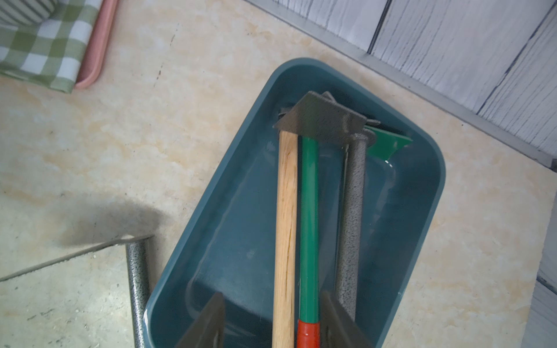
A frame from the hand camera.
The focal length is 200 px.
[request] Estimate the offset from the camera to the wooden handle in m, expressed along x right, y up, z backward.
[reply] (0.015, -0.011, -0.236)
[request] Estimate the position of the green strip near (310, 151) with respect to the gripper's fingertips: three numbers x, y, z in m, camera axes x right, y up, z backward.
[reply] (0.045, 0.087, -0.155)
